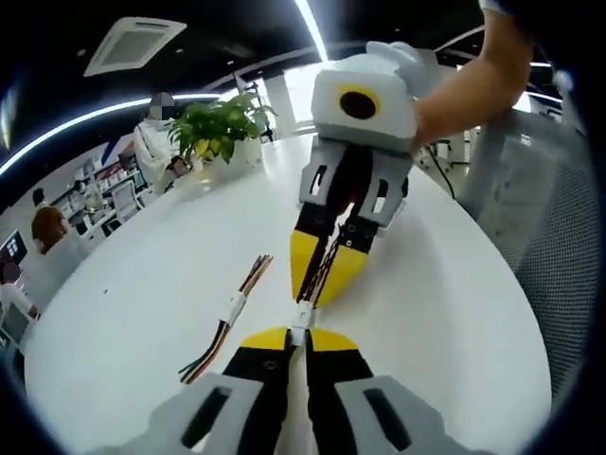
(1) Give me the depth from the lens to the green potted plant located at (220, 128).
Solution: 53.3 centimetres.
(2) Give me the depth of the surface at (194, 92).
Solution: 384.6 centimetres.
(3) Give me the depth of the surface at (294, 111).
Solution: 454.7 centimetres.
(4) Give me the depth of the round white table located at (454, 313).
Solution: 11.1 centimetres.
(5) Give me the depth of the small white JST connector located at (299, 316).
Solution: 13.1 centimetres.
